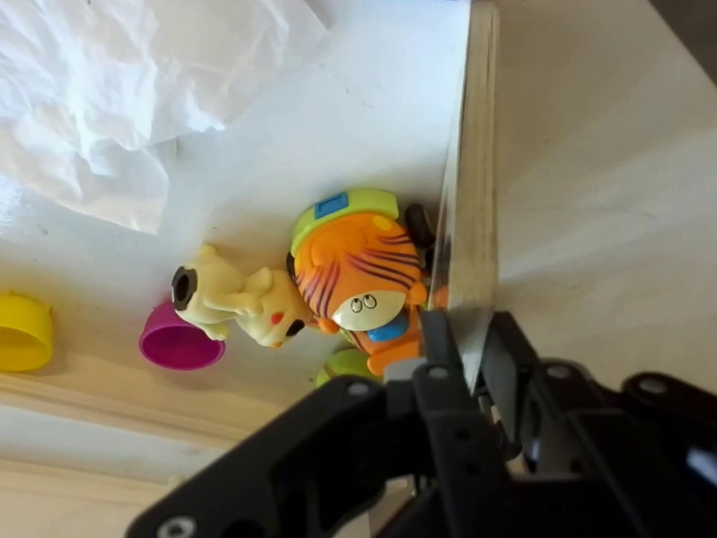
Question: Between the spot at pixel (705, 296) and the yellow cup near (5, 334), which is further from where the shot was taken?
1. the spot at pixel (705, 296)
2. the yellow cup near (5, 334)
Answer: 1

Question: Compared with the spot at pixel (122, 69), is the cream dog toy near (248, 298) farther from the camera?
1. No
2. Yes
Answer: 2

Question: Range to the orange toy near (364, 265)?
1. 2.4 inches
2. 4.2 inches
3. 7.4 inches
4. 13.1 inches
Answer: 4

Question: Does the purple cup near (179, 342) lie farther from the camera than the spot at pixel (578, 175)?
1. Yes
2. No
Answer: 1

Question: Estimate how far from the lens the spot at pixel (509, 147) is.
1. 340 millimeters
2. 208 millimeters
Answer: 1

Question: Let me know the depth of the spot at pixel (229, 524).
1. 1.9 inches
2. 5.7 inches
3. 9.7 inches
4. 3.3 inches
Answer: 4

